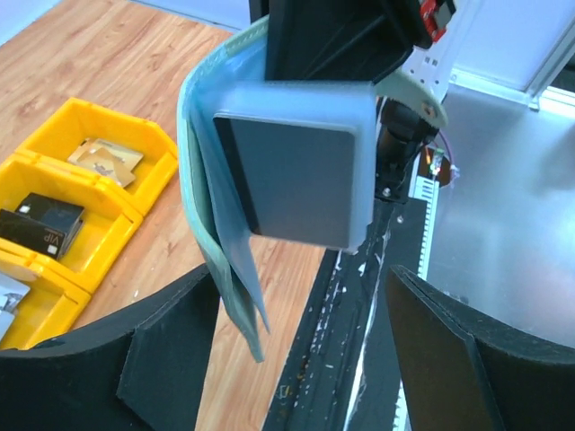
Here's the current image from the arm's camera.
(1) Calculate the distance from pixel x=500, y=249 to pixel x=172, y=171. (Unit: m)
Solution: 0.510 m
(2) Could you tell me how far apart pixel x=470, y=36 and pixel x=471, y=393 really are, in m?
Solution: 0.863 m
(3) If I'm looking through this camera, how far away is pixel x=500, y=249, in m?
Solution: 0.581 m
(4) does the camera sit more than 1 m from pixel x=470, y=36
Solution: no
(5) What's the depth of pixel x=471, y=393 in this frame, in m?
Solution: 0.068 m
